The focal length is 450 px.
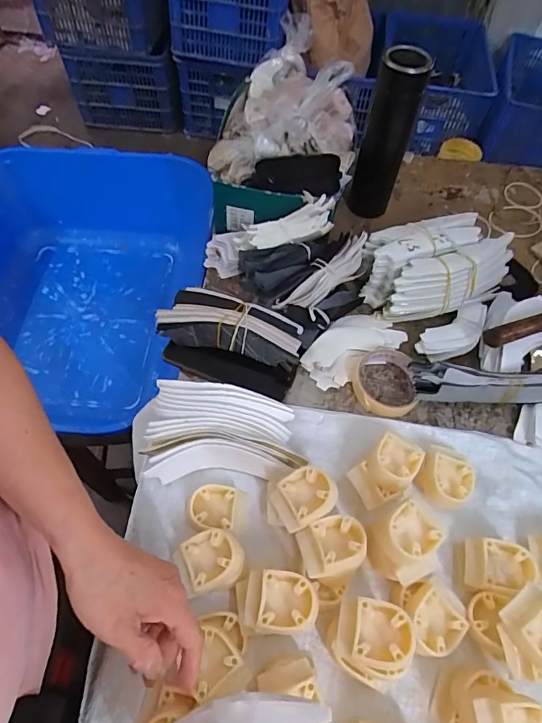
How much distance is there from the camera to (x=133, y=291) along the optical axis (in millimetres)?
944

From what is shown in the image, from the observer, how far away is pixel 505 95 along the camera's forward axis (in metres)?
1.826

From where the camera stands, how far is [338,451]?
0.521 meters

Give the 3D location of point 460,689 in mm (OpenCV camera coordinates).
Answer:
(169, 292, 400)

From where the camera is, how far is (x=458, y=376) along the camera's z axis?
0.525 m

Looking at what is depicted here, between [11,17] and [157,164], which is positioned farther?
[11,17]

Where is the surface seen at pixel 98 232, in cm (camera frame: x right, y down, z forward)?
(-37.7, -28.2, 98.3)

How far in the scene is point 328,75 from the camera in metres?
0.629

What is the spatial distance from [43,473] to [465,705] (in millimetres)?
401

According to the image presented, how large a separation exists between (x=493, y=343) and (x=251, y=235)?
0.332 m

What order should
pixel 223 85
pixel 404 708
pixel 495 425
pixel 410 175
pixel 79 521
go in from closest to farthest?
pixel 79 521, pixel 404 708, pixel 495 425, pixel 410 175, pixel 223 85

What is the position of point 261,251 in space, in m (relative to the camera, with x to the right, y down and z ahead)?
(-0.013, -0.143, 0.587)

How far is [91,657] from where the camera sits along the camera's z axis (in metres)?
0.421

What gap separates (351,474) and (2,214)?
2.995ft

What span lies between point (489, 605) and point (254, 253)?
1.531ft

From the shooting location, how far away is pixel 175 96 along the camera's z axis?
175.0 centimetres

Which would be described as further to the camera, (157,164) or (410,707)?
(157,164)

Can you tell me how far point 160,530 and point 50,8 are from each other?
1864mm

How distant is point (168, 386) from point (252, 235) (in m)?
0.225

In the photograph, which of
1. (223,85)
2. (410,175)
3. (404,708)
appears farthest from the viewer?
(223,85)

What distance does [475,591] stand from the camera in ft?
1.449

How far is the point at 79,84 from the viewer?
175.5cm

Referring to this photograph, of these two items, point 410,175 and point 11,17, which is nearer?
point 410,175
